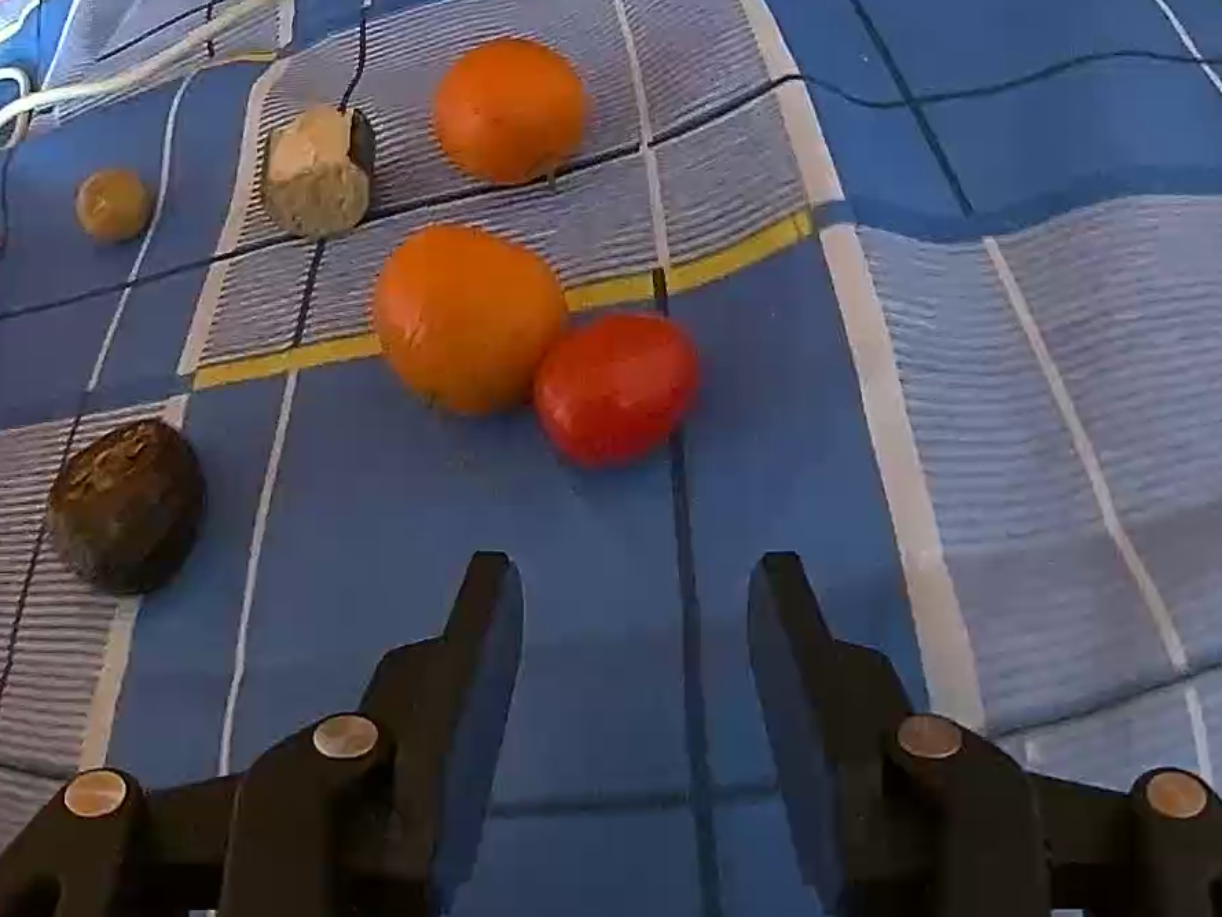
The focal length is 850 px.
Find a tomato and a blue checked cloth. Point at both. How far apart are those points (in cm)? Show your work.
Tomato: pixel (617, 388), depth ≈ 15.1 cm
Blue checked cloth: pixel (1130, 161), depth ≈ 17.6 cm
Offset in the image plane ≈ 13.5 cm
Depth offset = 17.6 − 15.1 = 2.5 cm
Straight-line distance = √(offset in the image plane² + depth offset²) = √(13.5² + 2.5²) = 13.7 cm
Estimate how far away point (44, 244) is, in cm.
26.5
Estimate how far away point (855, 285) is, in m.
0.163
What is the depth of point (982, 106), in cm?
19.9
